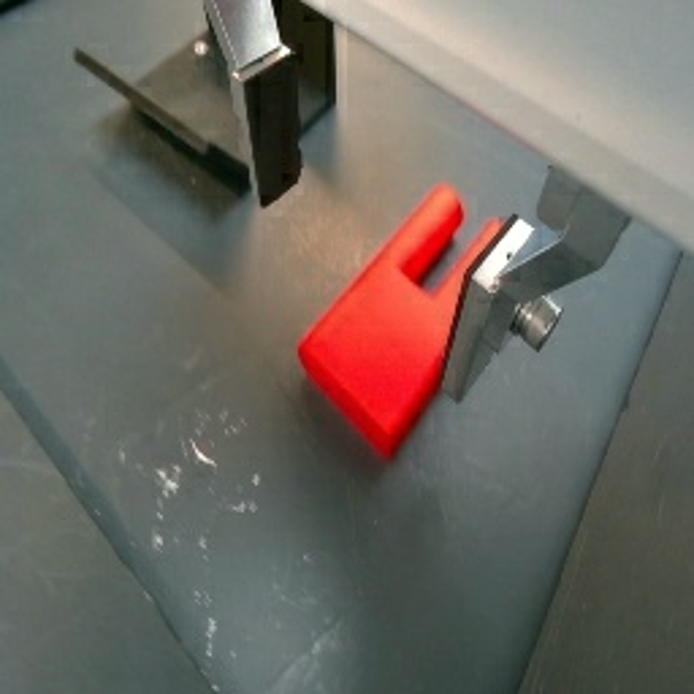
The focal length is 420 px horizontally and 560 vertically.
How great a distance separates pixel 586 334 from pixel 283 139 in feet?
0.501

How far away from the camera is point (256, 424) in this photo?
18.3cm

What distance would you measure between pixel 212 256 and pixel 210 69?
12.9cm

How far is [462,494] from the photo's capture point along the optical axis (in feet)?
0.548

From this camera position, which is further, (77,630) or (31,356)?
(31,356)

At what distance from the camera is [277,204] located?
0.242 meters

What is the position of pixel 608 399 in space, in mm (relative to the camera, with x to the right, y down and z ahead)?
(117, 17, 182)

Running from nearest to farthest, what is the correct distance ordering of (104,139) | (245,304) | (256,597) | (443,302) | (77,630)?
(77,630)
(256,597)
(443,302)
(245,304)
(104,139)

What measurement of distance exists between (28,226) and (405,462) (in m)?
0.234

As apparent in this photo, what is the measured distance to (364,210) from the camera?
9.35 inches

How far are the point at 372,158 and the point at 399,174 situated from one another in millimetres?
20

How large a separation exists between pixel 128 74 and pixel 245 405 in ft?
0.777

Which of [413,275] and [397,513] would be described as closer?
[397,513]

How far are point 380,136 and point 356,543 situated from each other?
0.189m

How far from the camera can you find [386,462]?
174mm

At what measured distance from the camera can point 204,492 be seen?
6.73 inches

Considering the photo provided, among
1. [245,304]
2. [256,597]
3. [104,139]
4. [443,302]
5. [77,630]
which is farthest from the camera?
[104,139]

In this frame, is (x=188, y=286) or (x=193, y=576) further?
(x=188, y=286)

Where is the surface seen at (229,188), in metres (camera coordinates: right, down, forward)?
(-0.065, -0.070, 0.249)

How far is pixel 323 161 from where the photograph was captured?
0.843 ft

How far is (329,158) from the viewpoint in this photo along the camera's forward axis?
258 mm

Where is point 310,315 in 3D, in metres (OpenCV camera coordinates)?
(-0.014, -0.011, 0.207)

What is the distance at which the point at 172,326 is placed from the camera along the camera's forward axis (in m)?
0.208
